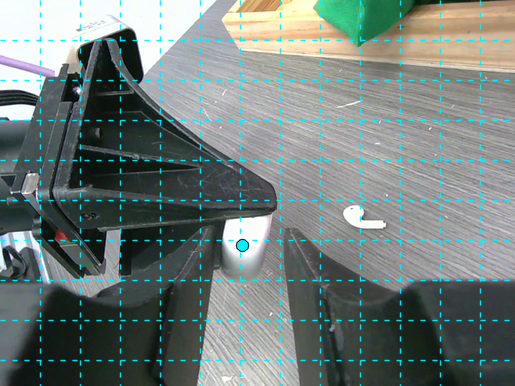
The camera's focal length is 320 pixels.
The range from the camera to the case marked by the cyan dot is 13.2 cm.
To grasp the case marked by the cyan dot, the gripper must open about 1.8 cm.
